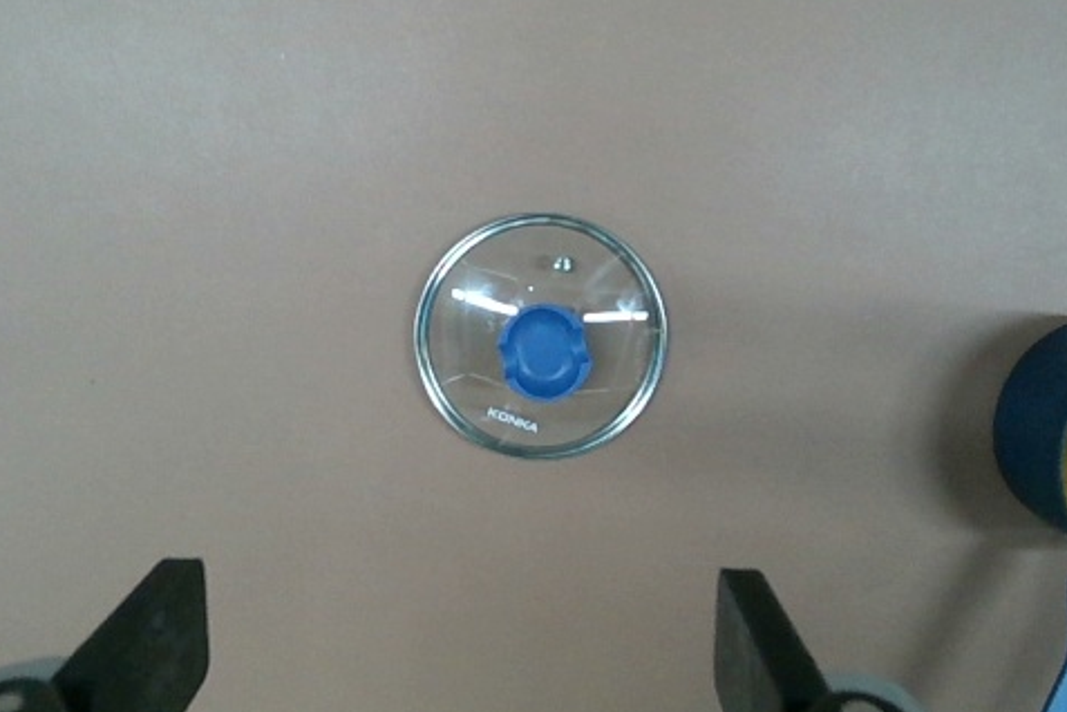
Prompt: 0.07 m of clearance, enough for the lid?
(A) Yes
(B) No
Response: B

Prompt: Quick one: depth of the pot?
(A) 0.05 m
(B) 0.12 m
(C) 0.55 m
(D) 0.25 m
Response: C

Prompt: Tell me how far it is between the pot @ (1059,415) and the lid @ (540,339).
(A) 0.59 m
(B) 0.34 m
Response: B

